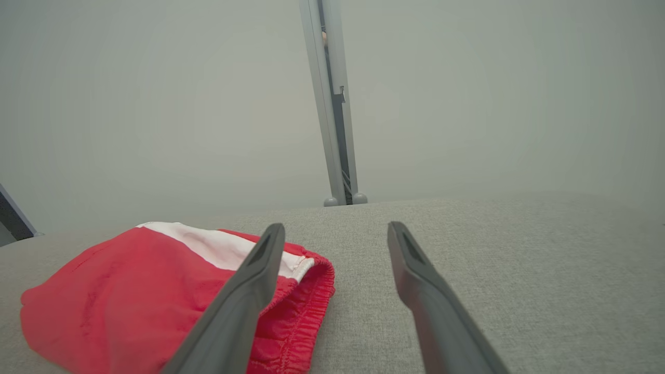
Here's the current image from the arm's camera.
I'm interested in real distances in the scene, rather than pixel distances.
How far are the spot at pixel 586,65 and the spot at pixel 560,197 from each other?
Answer:
0.389 m
which one closer to camera, the spot at pixel 183,251 or the spot at pixel 398,181?
Answer:
The spot at pixel 183,251
Work out whether the spot at pixel 586,65 or the spot at pixel 560,197 is the more distant one.
Answer:
The spot at pixel 586,65
